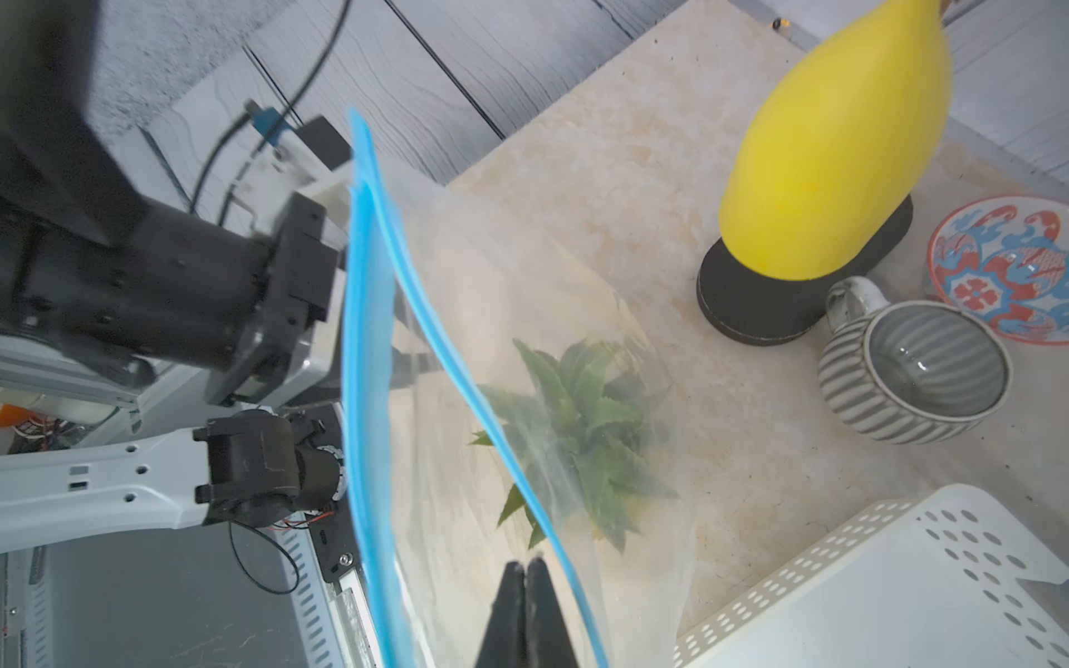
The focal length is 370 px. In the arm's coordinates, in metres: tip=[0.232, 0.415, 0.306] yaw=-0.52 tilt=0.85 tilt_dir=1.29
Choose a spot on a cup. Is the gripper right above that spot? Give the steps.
Cup: at (915, 374)
Going straight down, the gripper lands at: (605, 515)
Gap right in the picture ≈ 0.237 m
Gap up in the picture ≈ 0.099 m
Picture right, in the arm's axes = (cos(yaw), sin(yaw)) = (cos(-0.52), sin(-0.52)) = (0.868, -0.497)
Picture up, in the arm's axes = (-sin(yaw), cos(yaw)) = (0.497, 0.868)
Move = gap right × picture right + gap up × picture up = 0.237 × (0.868, -0.497) + 0.099 × (0.497, 0.868) = (0.255, -0.032) m
Goal = tip + move = (0.232, 0.415) + (0.255, -0.032) = (0.487, 0.383) m
Distance to move = √(0.255² + (-0.032)²) = 0.257 m
Lined up (within 0.02 m)? 0.257 ≥ 0.02, so no
